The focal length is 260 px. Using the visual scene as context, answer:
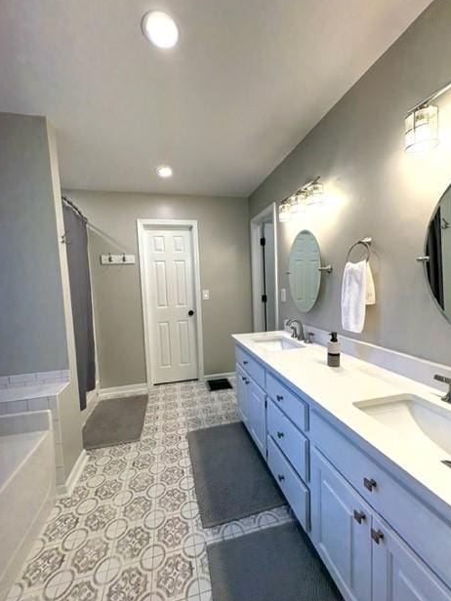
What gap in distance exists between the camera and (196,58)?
1308mm

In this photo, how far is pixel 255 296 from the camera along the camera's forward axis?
11.6 feet

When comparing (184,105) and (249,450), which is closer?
(184,105)

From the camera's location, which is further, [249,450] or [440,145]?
[249,450]

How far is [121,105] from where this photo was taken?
1.63m

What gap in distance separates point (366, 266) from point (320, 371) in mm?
631

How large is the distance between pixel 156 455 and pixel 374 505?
170cm

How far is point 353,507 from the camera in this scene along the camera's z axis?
90 cm

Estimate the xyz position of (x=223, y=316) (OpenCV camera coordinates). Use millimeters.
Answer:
(-31, 216, 3536)

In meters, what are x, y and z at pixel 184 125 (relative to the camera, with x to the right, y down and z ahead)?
(-0.29, -1.25, 1.86)

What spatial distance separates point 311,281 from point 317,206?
57 centimetres

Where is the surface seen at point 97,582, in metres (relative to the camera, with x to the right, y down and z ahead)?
(-0.58, 1.28, 1.19)

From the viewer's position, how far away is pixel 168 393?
10.4ft

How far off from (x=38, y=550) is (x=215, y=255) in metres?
2.93

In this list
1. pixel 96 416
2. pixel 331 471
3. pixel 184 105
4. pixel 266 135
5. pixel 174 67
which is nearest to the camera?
pixel 331 471

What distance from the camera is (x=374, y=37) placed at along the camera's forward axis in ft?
3.98

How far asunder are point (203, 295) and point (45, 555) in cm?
258

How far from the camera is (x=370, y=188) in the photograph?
146cm

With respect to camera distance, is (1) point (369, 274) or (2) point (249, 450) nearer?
(1) point (369, 274)

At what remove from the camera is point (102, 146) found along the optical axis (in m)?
2.11

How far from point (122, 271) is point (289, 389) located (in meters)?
2.53

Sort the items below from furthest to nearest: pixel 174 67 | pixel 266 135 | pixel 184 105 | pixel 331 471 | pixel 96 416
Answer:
pixel 96 416
pixel 266 135
pixel 184 105
pixel 174 67
pixel 331 471

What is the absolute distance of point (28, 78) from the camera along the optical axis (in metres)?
1.40
